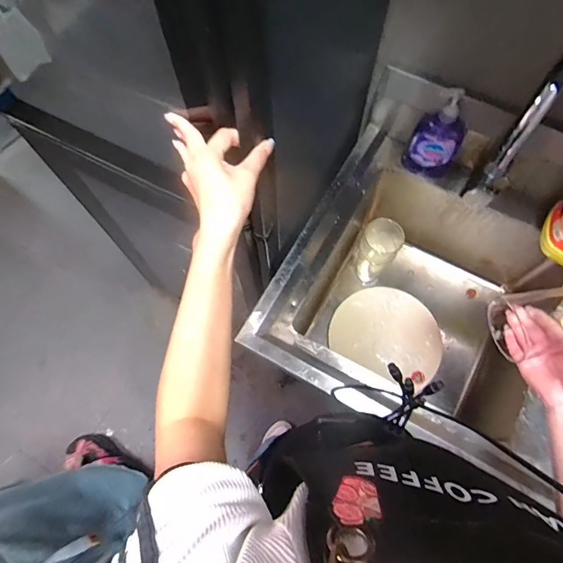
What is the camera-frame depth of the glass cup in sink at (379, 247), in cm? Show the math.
Edges: (399, 224), (356, 275)
True size across the line of sight ~ 15.9 cm
Size in the image = sqrt((399 - 356)**2 + (275 - 224)**2) = 67 px
Focal length ~ 400 px
Depth = focal length * true size / size in the image = 400 * 15.9 / 67 = 94.9 cm
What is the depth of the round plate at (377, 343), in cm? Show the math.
Edges: (336, 308), (441, 360)
True size across the line of sight ~ 28.1 cm
Size in the image = sqrt((441 - 336)**2 + (360 - 308)**2) = 117 px
Depth = focal length * true size / size in the image = 400 * 28.1 / 117 = 96.1 cm
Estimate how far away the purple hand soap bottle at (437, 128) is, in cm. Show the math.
Edges: (460, 88), (421, 175)
True size across the line of sight ~ 18.6 cm
Size in the image = sqrt((460 - 421)**2 + (175 - 88)**2) = 95 px
Depth = focal length * true size / size in the image = 400 * 18.6 / 95 = 78.3 cm
